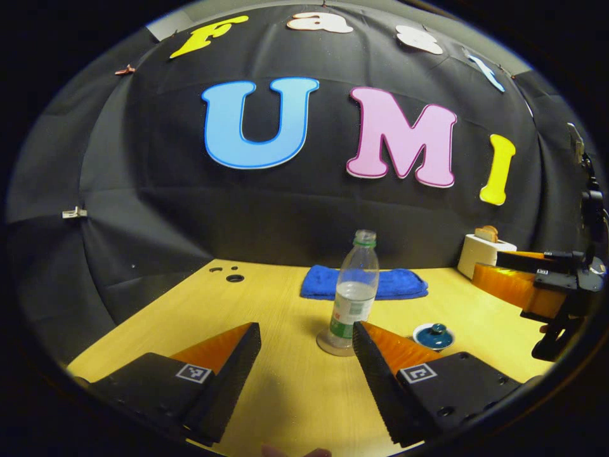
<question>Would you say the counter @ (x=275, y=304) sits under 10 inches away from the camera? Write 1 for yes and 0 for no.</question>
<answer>0</answer>
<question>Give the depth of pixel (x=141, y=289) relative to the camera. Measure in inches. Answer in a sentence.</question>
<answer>From the viewpoint of this photo, pixel (x=141, y=289) is 21.4 inches away.</answer>
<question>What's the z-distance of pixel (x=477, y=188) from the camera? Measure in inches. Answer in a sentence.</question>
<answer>The estimated depth of pixel (x=477, y=188) from the camera is 19.8 inches.</answer>
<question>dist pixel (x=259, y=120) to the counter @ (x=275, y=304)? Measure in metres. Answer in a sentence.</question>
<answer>The real-world distance between pixel (x=259, y=120) and the counter @ (x=275, y=304) is approximately 0.530 metres.</answer>
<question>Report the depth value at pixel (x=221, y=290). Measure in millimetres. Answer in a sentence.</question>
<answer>Pixel (x=221, y=290) has a depth from the camera of 489 millimetres.</answer>
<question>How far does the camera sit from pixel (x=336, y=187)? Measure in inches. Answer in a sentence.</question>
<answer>Measured from the camera, pixel (x=336, y=187) is 21.1 inches away.</answer>
